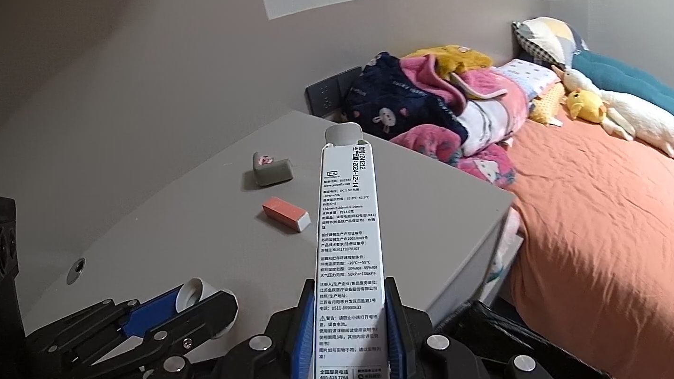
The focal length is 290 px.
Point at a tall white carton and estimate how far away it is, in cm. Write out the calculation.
Position in the image: (349, 276)
Edges: (315, 285), (384, 285)
Size in the image = 384 − 315 = 69 px
Actual size ≈ 2.6 cm
Depth = focal length × actual size / size in the image = 290 × 2.6 / 69 = 10.9 cm
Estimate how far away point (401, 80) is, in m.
0.582
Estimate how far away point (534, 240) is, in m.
0.631
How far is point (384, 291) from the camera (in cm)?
11.0
